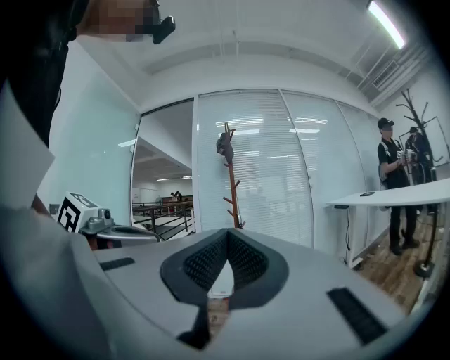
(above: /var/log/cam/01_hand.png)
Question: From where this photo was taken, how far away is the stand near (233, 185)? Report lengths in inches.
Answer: 31.0 inches.

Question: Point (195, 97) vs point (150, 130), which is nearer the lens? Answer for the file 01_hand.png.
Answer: Point (195, 97).

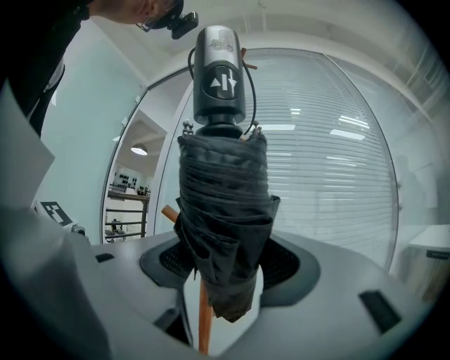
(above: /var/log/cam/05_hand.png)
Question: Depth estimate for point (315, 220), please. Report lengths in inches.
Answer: 9.9 inches.

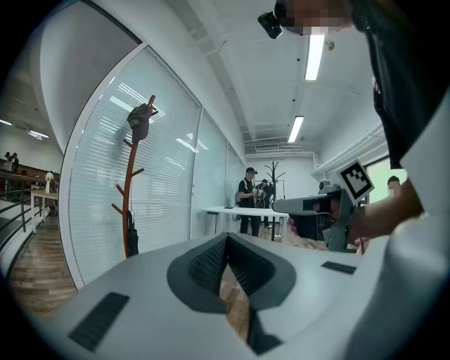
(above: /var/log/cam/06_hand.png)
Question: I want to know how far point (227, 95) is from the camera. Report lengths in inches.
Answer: 92.8 inches.

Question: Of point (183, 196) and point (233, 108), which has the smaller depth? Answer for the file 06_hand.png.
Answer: Point (183, 196).

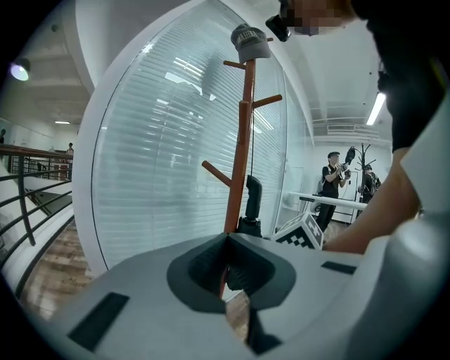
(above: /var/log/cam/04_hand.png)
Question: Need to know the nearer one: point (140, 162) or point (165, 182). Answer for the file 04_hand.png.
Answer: Point (140, 162).

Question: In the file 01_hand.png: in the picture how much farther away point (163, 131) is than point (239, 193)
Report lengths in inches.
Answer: 47.6 inches.

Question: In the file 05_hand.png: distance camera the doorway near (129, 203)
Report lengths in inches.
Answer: 118.2 inches.

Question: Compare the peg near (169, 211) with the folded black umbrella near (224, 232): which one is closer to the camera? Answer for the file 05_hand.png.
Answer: The folded black umbrella.

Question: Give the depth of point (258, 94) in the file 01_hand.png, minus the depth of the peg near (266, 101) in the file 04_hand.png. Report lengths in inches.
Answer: 35.0 inches.

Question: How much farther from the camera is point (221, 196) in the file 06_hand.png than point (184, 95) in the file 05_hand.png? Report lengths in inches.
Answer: 59.5 inches.

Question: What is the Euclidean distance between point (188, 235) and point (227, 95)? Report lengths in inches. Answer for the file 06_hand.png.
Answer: 125.3 inches.

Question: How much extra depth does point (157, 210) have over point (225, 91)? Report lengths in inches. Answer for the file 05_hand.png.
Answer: 12.3 inches.

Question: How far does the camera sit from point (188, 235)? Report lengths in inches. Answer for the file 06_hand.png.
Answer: 43.9 inches.

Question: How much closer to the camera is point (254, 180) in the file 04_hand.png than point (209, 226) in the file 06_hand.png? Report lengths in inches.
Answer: 52.3 inches.

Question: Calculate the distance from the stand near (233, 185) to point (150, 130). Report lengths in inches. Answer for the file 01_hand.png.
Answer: 80.4 inches.

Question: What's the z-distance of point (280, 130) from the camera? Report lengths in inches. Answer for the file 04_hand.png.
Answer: 30.2 inches.

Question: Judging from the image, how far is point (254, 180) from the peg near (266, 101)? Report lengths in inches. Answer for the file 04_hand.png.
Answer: 8.5 inches.

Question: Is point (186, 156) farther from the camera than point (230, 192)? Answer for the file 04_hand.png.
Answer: Yes.

